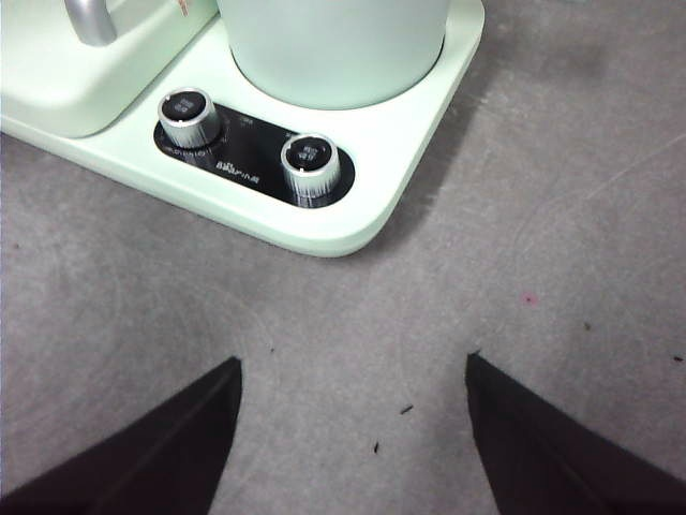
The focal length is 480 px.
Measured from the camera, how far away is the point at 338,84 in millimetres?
302

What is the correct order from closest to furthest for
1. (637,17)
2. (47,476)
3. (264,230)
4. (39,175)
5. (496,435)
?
(47,476)
(496,435)
(264,230)
(39,175)
(637,17)

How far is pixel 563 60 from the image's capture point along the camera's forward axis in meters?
0.417

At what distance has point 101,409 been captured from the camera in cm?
28.3

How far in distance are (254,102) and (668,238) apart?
0.294 m

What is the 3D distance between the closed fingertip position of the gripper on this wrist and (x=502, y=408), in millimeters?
40

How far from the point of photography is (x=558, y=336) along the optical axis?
0.982 ft

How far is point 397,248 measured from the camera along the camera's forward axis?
13.07 inches

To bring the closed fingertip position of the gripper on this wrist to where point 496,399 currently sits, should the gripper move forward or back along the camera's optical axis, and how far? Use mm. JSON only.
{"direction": "back", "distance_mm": 25}

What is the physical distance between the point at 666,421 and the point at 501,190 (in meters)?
0.176

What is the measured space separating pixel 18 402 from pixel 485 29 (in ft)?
1.499

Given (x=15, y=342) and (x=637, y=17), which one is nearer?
(x=15, y=342)

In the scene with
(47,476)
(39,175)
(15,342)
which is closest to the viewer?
(47,476)

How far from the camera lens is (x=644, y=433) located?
10.68 inches

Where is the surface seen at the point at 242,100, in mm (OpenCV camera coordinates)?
(-73, -104, 324)

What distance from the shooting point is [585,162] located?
36.4cm

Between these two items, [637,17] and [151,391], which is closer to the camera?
[151,391]

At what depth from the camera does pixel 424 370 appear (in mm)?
291

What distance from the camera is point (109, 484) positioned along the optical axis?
0.230ft

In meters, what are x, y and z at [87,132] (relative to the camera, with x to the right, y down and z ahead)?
(-0.165, -0.077, 0.304)

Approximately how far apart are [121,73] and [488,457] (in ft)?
1.009

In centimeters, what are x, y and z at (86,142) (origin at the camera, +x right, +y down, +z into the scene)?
(-16.7, -7.2, 30.6)

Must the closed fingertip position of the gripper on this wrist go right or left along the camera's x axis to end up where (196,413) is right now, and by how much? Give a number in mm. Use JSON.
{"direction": "left", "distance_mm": 31}

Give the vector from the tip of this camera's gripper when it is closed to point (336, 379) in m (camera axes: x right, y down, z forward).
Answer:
(-0.010, 0.044, 0.167)

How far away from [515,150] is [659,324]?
0.512 feet

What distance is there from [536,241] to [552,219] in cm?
2.3

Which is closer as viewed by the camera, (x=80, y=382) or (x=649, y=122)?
(x=80, y=382)
